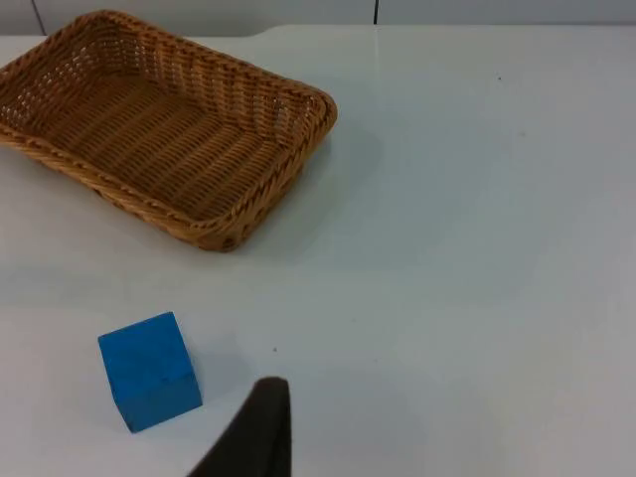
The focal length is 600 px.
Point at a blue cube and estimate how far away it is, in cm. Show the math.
Location: (150, 371)
Endpoints: (132, 324), (166, 419)
Apparent size = sqrt((166 - 132)^2 + (419 - 324)^2) = 101 px
Real size: about 6.8 cm
Distance from the camera = focal length * real size / apparent size = 600 * 6.8 / 101 = 40.4 cm
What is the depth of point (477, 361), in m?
0.442
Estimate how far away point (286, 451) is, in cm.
10.2
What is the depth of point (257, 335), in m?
0.454
